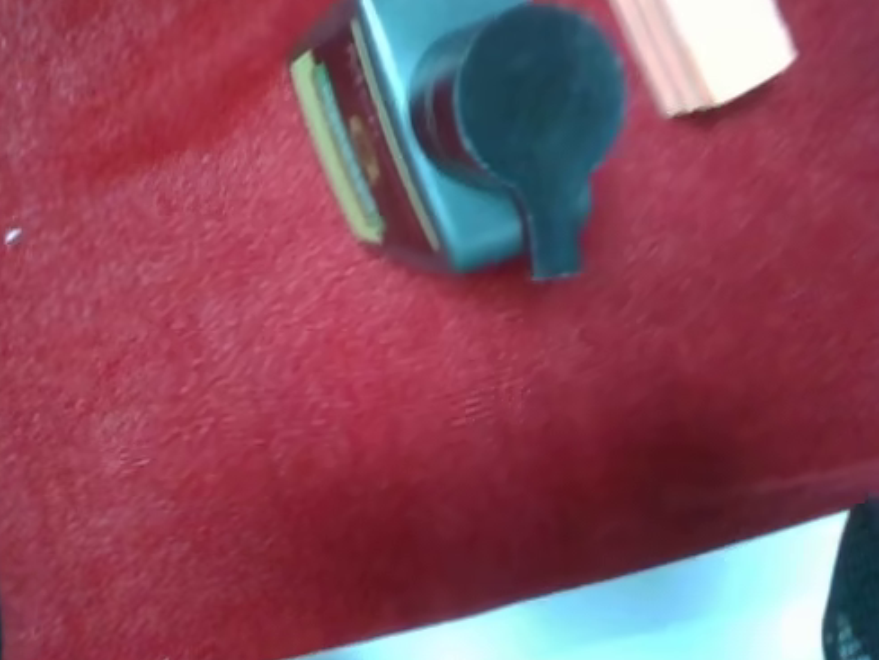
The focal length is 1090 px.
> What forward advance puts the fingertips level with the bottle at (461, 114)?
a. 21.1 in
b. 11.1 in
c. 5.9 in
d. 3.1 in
d.
